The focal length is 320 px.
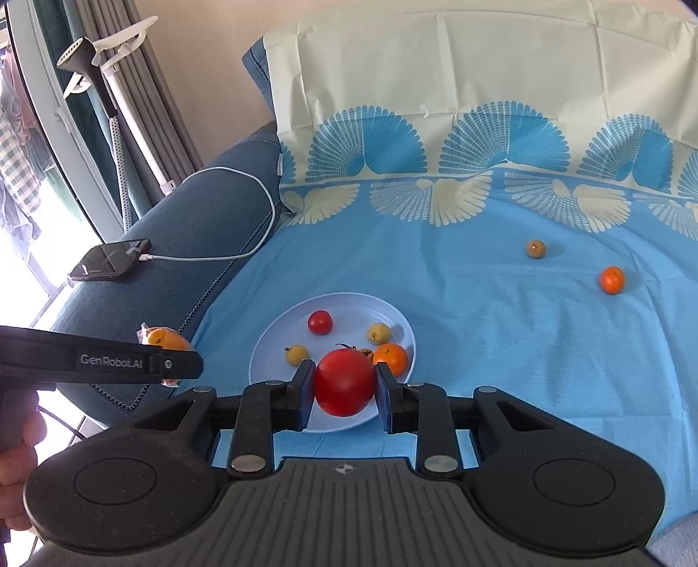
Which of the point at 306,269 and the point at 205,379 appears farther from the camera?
the point at 306,269

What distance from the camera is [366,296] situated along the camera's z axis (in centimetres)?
41.8

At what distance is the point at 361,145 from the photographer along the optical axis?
0.63m

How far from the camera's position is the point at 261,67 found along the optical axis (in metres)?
0.62

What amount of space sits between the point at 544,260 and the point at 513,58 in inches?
15.31

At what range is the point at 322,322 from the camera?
1.337 feet

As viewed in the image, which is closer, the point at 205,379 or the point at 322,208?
the point at 205,379

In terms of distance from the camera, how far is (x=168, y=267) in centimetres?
42.3

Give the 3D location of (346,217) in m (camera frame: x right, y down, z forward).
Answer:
(0.001, -0.146, 0.621)

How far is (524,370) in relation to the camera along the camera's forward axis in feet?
1.00

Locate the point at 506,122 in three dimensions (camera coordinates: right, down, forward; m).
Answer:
(0.307, -0.325, 0.507)

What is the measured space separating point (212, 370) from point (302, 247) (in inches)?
10.59

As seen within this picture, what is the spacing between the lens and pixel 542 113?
1.542 ft

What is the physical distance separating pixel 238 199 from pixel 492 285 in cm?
45.5

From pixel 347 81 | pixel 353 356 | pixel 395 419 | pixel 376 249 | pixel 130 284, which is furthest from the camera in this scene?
pixel 347 81

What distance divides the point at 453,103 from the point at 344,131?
0.23 metres

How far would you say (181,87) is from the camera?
0.83m

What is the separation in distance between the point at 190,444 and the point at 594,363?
15.04 inches

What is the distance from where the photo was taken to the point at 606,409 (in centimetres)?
23.9

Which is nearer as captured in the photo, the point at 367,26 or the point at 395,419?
the point at 395,419

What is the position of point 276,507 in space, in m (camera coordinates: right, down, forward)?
(-0.012, 0.036, 0.046)

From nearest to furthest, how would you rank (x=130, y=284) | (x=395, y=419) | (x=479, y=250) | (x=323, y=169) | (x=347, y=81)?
(x=395, y=419) < (x=130, y=284) < (x=479, y=250) < (x=347, y=81) < (x=323, y=169)

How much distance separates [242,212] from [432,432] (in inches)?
22.54
